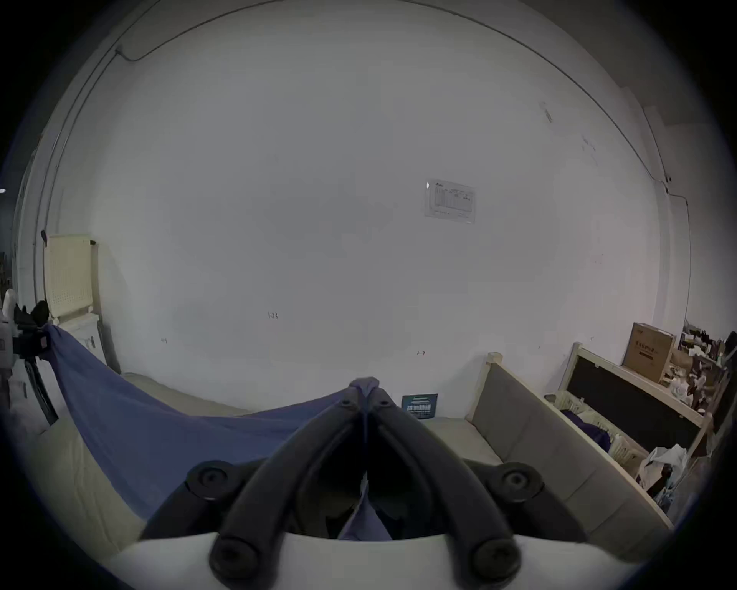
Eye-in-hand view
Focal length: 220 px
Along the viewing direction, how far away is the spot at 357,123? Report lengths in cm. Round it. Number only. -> 70
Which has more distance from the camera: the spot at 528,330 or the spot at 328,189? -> spot at 528,330
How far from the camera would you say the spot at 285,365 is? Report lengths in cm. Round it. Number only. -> 84
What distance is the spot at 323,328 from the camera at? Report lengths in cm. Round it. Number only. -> 83
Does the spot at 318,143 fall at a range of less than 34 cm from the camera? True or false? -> false
